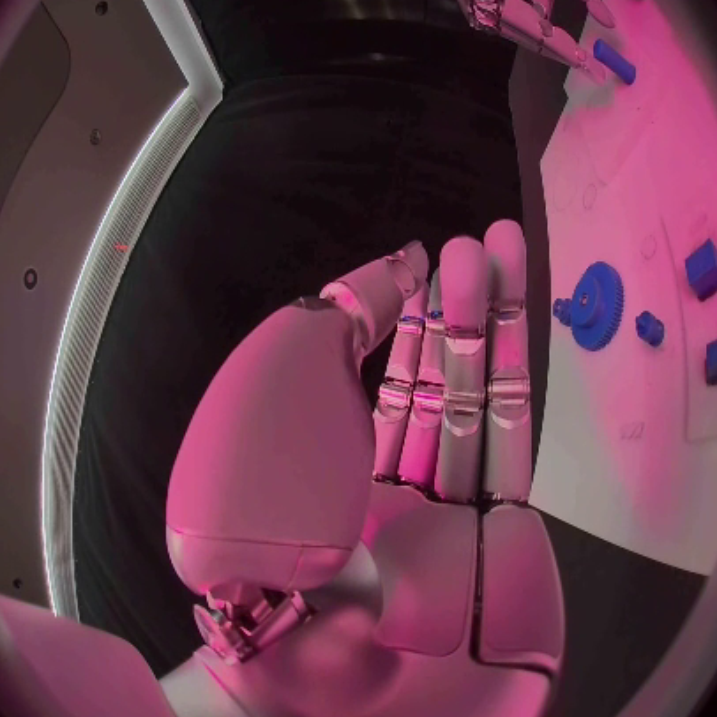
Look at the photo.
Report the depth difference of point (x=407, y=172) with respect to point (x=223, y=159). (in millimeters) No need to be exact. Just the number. -125
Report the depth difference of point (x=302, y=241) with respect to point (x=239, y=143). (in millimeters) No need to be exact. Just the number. -117
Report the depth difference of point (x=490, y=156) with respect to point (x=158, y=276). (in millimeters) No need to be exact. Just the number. -116
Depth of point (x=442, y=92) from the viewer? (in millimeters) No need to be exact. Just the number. 672
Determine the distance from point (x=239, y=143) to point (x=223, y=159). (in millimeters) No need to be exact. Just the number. 89
